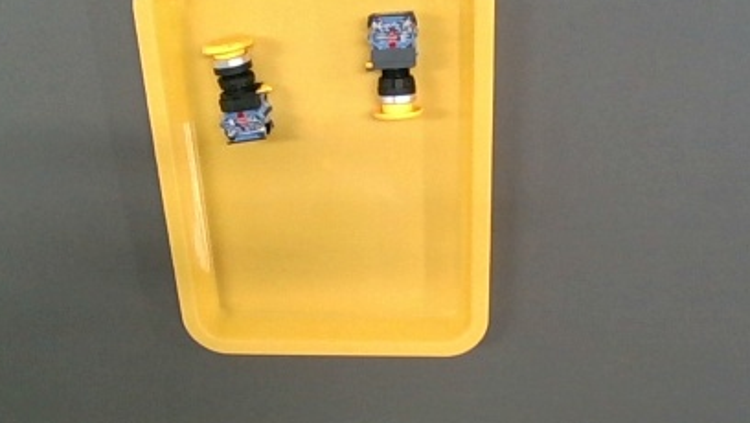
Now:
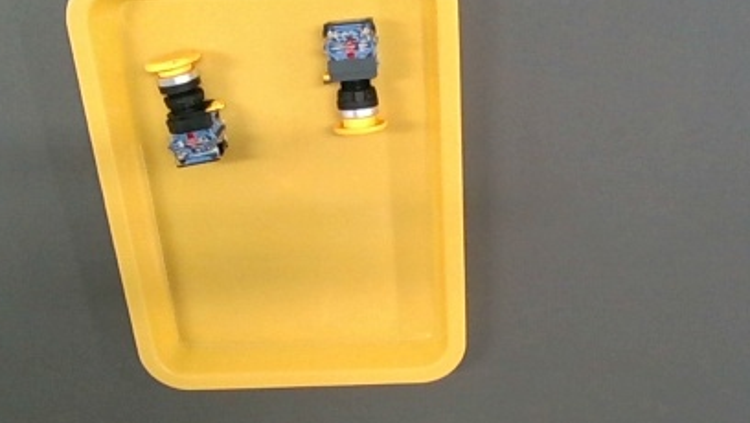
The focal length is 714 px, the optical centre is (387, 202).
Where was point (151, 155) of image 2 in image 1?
[203, 131]
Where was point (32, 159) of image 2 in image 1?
[92, 131]
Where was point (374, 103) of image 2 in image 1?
[411, 91]
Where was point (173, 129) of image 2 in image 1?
[225, 108]
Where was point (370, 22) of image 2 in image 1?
[412, 15]
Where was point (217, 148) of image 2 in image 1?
[265, 127]
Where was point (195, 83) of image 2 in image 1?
[247, 66]
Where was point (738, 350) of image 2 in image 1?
[748, 340]
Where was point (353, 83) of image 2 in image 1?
[394, 71]
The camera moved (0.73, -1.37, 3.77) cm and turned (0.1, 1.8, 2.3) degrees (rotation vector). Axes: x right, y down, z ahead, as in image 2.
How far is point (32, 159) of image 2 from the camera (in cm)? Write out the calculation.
In image 1: (92, 131)
Lens distortion: small
Without the rotation = (92, 131) rotated by (-0.1, -1.8, -2.3) degrees = (63, 144)
Parallax in x = 63 - 32 = 31 px
Pixels from centre = 63 - 387 = -324 px
Depth = (focal length × move right - pixels from centre × move ahead) / parallax = (714 × 0.73 - (-324) × 3.77) / 31 = (521.22 - (-1221.48)) / 31 = 1742.7 / 31 = 56.2 cm
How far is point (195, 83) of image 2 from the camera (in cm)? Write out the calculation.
In image 1: (247, 66)
Lens distortion: small
Without the rotation = (247, 66) rotated by (-0.1, -1.8, -2.3) degrees = (218, 73)
Parallax in x = 218 - 195 = 23 px
Pixels from centre = 218 - 387 = -169 px
Depth = (focal length × move right - pixels from centre × move ahead) / parallax = (714 × 0.73 - (-169) × 3.77) / 23 = (521.22 - (-637.13)) / 23 = 1158.35 / 23 = 50.4 cm
